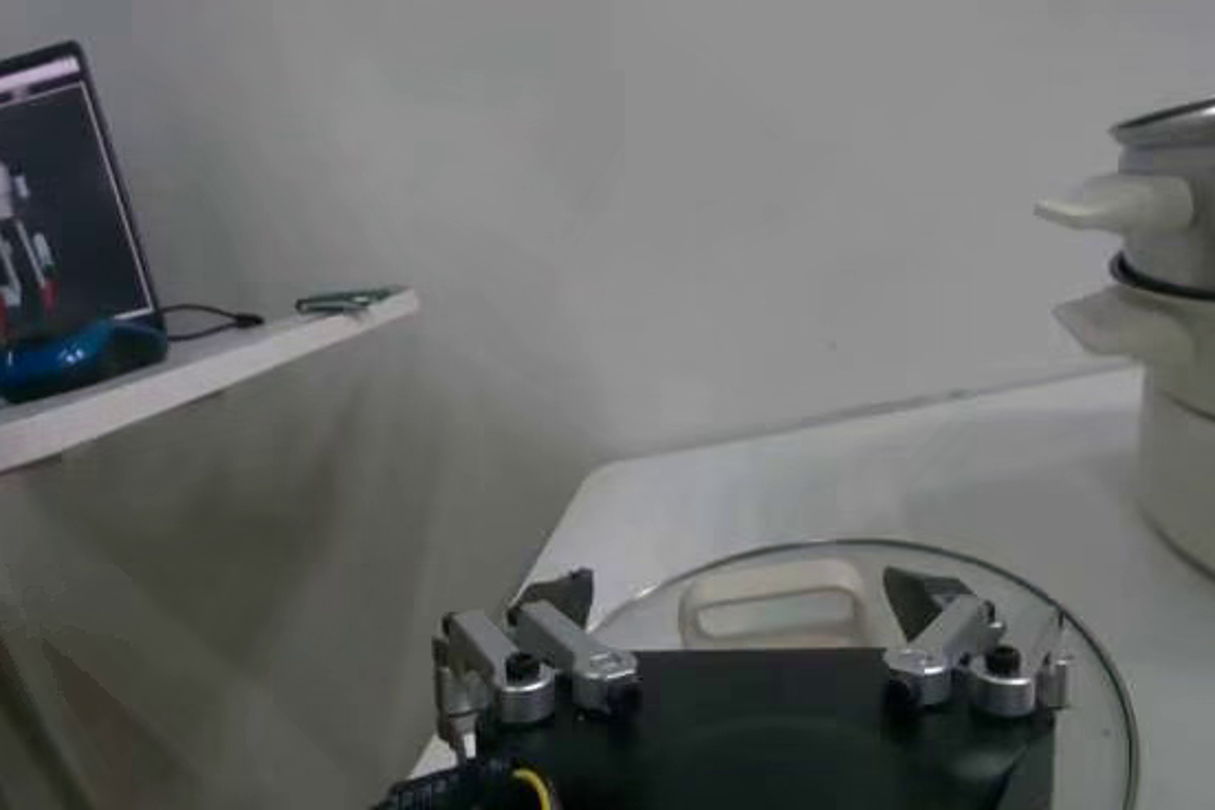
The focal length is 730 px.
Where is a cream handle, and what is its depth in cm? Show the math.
Position in the image: (1123, 203)
Endpoints: (1037, 204), (1191, 204)
Size in the image = 1191 - 1037 = 154 px
Real size ≈ 7.0 cm
Distance = focal length · real size / size in the image = 730 · 7.0 / 154 = 33.2 cm
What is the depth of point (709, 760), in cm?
13.6
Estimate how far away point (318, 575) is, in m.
0.820
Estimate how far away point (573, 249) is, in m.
0.675
